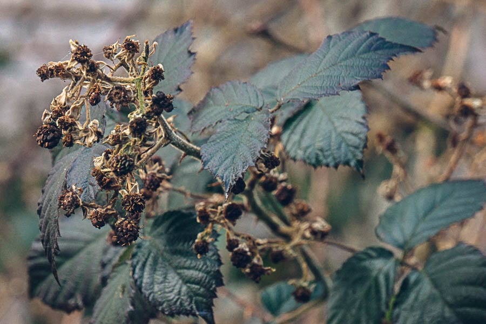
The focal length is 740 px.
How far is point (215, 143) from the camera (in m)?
0.310
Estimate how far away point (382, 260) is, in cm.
37.1
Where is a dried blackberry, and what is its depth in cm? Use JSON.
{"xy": [69, 200], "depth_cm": 29.5}
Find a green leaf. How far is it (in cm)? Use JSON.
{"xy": [340, 65], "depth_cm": 32.8}
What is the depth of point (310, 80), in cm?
33.1
